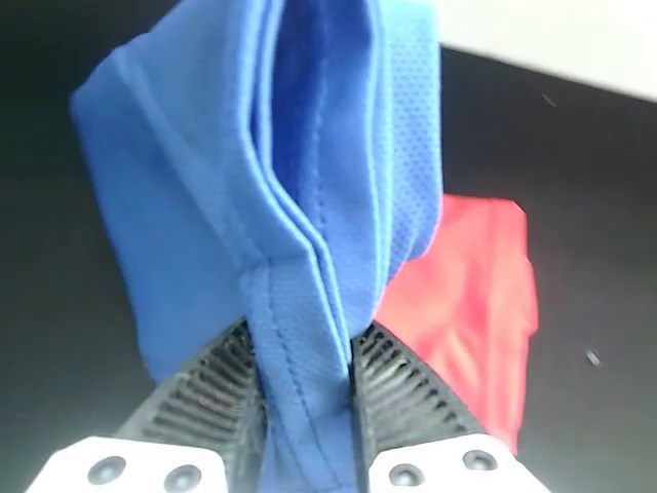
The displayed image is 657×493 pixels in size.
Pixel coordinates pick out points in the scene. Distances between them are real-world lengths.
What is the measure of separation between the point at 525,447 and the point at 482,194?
189mm

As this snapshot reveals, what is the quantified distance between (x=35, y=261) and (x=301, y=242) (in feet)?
0.809

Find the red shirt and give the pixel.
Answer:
(477, 298)

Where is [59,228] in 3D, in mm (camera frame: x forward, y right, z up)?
(288, -162, 7)

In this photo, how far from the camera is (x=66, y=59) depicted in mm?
315

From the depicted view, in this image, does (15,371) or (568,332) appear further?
(568,332)

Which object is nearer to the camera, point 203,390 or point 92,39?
point 203,390

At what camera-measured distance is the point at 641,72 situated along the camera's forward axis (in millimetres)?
439

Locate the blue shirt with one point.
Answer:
[278, 175]

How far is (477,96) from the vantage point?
1.315 feet

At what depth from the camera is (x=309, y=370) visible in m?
0.108

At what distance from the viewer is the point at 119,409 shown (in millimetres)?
272

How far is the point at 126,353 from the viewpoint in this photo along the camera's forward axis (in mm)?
280

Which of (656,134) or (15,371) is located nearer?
(15,371)

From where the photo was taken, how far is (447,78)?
15.67 inches

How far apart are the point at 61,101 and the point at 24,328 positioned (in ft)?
0.482

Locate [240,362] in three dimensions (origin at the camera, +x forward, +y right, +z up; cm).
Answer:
(10.5, -1.8, -2.7)

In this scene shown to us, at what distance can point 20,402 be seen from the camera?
26.1 cm
